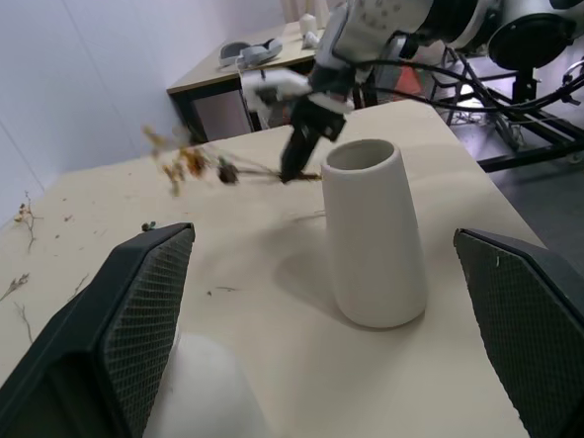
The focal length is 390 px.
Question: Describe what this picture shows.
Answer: A pale cylindrical vase stands on a light tabletop between two dark gripper fingers, while another robot arm holds dried plant stems behind it.

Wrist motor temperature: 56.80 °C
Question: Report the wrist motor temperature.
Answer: 56.80 °C

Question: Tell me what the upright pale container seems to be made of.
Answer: It seems to be made of matte ceramic.

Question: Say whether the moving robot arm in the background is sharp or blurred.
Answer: The end of the robot arm looks blurred.

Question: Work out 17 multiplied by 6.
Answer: 17 multiplied by 6 is 102.

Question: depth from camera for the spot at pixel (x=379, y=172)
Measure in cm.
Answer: Around 26.9 cm.

